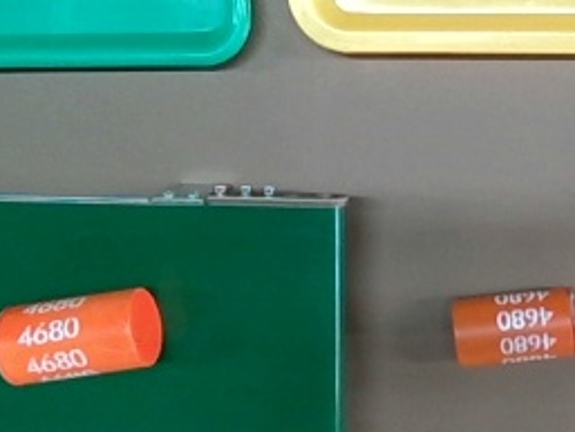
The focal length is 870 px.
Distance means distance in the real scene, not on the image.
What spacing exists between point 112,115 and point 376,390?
25.4 centimetres

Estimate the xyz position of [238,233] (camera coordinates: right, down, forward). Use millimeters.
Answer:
(-27, 11, 528)

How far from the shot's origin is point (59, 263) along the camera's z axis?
554 millimetres

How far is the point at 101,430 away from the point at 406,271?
0.214m

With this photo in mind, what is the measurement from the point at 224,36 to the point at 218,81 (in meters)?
0.033

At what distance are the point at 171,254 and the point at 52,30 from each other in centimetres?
17.5

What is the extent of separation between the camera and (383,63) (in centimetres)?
55.7

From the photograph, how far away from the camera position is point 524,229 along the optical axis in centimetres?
55.7

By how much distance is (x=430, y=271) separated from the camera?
575 millimetres

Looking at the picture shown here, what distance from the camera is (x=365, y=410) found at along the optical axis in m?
0.602

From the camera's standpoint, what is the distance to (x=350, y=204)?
579 millimetres

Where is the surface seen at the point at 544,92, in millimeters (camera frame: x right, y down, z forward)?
(165, -79, 539)

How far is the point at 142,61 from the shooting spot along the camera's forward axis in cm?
57.2

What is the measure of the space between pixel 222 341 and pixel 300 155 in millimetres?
130

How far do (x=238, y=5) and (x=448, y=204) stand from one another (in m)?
0.183

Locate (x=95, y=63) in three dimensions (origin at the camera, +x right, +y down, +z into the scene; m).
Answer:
(-0.118, -0.096, 0.580)

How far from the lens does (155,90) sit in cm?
59.2

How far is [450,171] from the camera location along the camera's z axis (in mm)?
561
